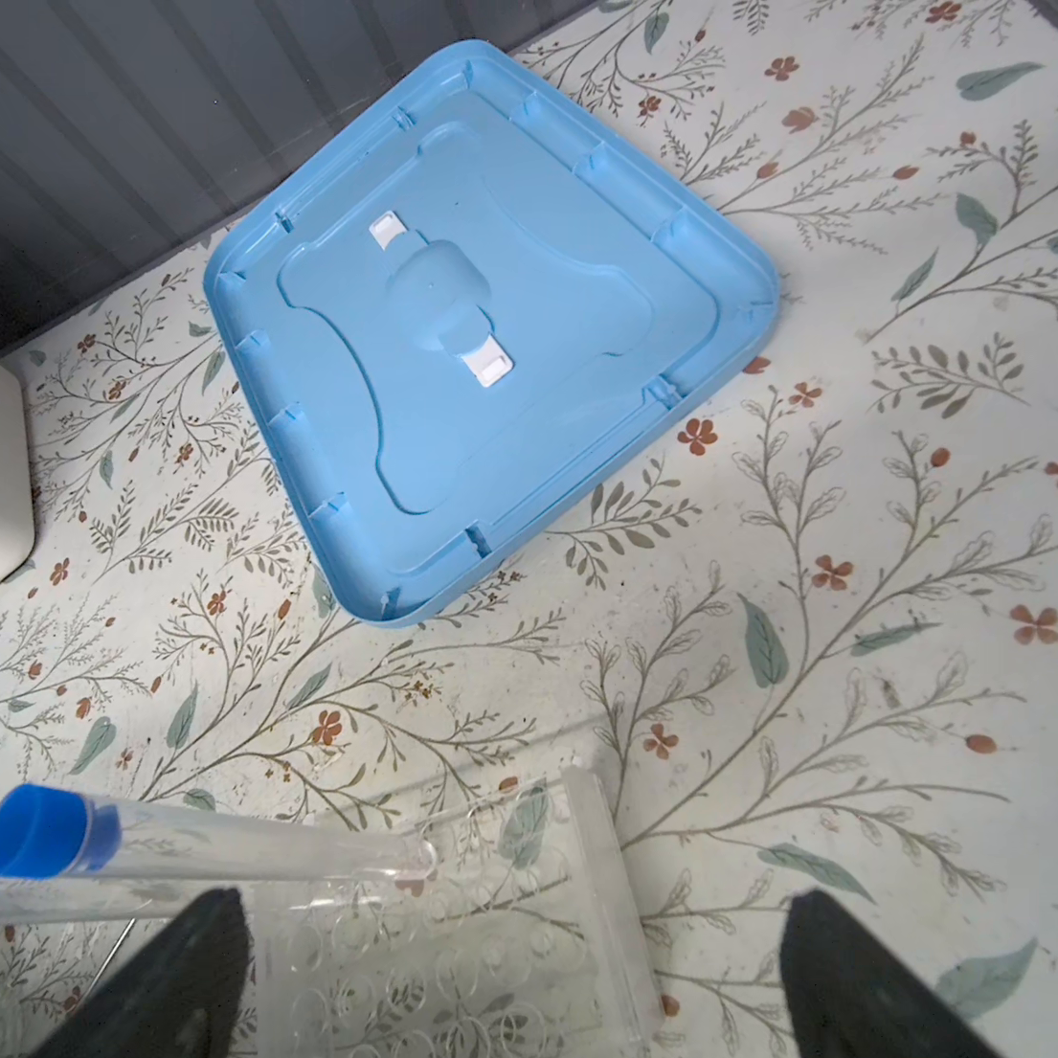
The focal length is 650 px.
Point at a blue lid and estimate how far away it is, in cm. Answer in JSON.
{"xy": [487, 301], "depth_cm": 35.2}
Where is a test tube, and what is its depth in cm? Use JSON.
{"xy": [54, 831], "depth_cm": 12.3}
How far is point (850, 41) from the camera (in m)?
0.331
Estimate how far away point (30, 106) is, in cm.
44.5
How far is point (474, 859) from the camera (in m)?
0.251
